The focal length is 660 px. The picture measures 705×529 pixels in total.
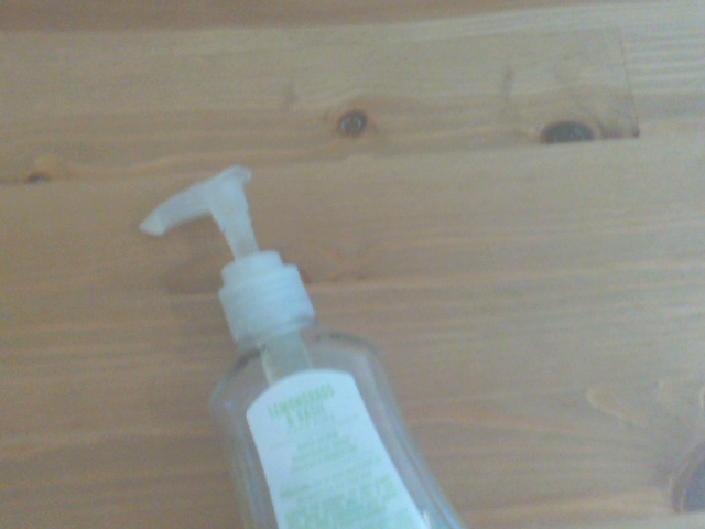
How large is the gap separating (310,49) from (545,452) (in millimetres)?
167

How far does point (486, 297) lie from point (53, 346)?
5.84 inches

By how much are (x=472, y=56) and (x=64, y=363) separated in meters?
0.18

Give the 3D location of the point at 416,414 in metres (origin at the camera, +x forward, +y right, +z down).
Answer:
(0.227, 0.023, 0.049)

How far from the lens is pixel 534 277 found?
23.6 cm

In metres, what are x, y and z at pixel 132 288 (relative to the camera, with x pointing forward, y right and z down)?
(0.230, -0.074, 0.005)

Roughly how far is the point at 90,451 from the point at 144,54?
141 mm

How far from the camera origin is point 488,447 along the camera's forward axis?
0.744 ft

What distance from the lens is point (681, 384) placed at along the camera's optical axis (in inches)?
9.22

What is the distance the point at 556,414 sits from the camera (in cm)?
23.0

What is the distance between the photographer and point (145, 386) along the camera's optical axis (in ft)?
0.73

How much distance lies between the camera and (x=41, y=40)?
0.24m

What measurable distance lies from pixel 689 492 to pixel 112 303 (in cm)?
20.6

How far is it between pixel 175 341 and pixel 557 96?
0.542ft

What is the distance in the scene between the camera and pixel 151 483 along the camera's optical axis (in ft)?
0.72

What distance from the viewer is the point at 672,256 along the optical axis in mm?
241

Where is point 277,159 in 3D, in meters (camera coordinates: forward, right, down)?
(0.241, -0.026, -0.041)

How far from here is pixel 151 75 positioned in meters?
0.24
